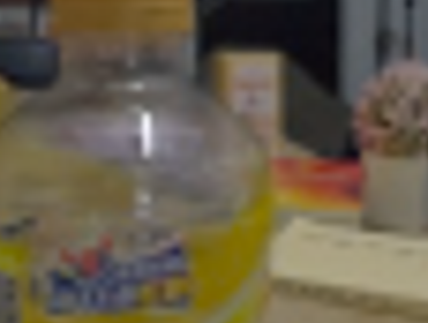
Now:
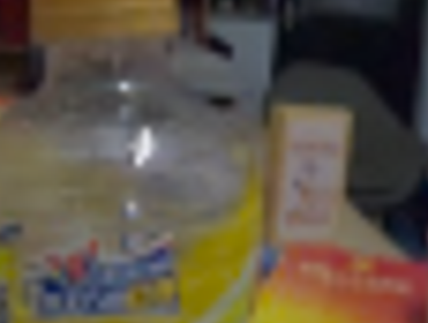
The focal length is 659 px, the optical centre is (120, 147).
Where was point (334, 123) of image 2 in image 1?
[267, 63]
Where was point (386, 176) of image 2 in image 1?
[316, 140]
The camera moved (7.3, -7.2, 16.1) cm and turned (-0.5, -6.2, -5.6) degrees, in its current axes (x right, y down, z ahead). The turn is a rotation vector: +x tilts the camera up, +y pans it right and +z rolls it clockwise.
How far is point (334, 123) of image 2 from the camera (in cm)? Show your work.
Same point in image 1: (267, 63)
Lens distortion: too large to triangulate
Estimated depth ≈ 72.3 cm
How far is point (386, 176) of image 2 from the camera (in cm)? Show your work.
Same point in image 1: (316, 140)
Lens distortion: too large to triangulate
Estimated depth ≈ 247.9 cm
